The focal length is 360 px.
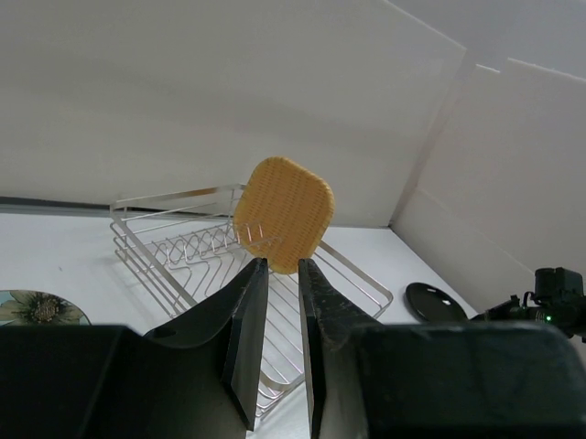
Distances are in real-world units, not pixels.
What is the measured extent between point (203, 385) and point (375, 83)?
92.4cm

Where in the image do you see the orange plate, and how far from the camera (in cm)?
(282, 215), 68.3 cm

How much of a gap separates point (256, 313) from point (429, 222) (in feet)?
3.420

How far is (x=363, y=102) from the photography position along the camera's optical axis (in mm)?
889

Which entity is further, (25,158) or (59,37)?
(25,158)

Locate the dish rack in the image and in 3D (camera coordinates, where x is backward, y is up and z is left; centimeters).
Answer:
(175,265), at (-66.2, -7.6, 22.3)

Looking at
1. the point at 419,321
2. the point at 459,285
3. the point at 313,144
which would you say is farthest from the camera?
the point at 459,285

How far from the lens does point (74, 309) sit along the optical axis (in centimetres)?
48.7

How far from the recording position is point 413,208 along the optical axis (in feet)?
3.699

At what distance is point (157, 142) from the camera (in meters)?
0.716

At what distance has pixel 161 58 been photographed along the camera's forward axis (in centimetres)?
63.7

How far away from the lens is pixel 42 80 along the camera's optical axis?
1.895ft

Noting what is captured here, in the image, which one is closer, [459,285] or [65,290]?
[65,290]

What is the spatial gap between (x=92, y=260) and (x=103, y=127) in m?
0.247

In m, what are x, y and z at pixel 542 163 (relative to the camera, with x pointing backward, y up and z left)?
(-0.810, 0.140, -0.564)

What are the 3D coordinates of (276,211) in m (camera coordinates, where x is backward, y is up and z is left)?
(-0.691, 0.025, 0.038)

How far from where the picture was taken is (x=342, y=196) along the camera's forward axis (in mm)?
1030

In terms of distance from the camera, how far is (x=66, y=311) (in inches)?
18.91

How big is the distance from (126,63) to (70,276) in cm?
37.1

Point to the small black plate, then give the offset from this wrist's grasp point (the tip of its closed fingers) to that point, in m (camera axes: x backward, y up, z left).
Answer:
[439,303], offset (-0.702, -0.171, -0.348)
